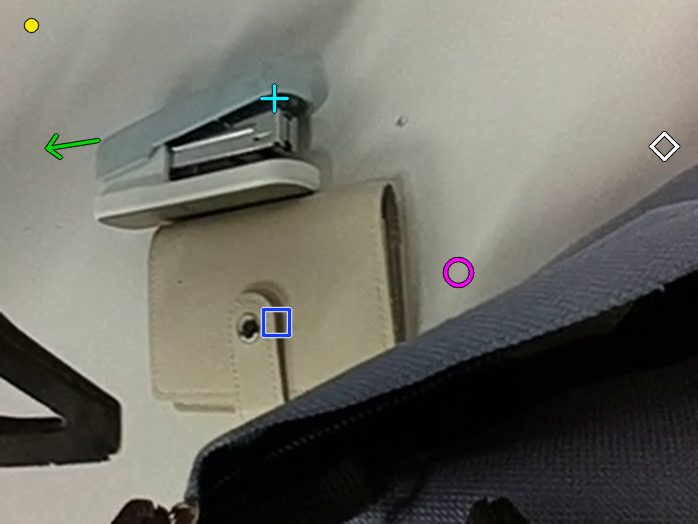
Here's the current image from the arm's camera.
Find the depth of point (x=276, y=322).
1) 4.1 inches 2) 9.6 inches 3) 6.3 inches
2
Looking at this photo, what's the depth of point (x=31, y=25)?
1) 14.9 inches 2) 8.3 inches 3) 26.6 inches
1
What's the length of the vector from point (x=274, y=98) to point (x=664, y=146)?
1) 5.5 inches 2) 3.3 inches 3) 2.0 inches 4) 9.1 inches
1
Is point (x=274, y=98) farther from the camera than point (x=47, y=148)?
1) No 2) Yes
1
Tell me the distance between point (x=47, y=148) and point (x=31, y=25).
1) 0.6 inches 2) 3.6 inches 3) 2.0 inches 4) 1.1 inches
2
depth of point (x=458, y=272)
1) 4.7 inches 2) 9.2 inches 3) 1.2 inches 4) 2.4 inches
2
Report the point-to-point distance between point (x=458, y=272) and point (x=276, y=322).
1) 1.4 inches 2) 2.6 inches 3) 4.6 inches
2
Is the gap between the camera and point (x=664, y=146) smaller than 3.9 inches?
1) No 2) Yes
1
